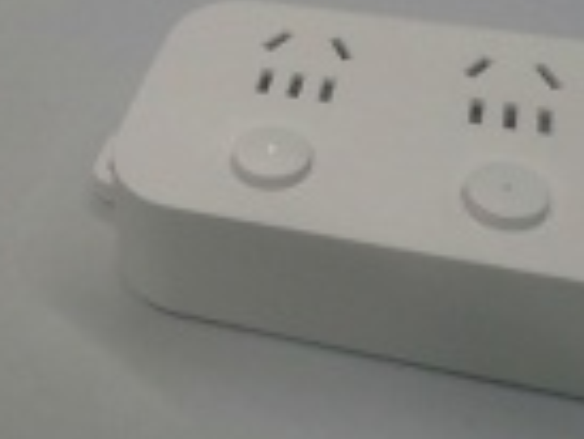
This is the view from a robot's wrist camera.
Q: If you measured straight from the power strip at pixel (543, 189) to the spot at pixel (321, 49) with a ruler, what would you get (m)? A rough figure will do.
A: 0.06m
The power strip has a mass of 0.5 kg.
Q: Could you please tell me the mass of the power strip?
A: 0.5 kg
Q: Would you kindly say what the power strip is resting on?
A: The power strip is resting on a plain, light grey surface.
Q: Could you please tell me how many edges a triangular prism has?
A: Nine edges.
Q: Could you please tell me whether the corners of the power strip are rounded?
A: Yes, they are rounded.
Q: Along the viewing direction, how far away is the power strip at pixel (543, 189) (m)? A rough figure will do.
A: 0.17m
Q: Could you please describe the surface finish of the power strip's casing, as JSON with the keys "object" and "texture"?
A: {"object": "power strip", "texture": "smooth and plain"}
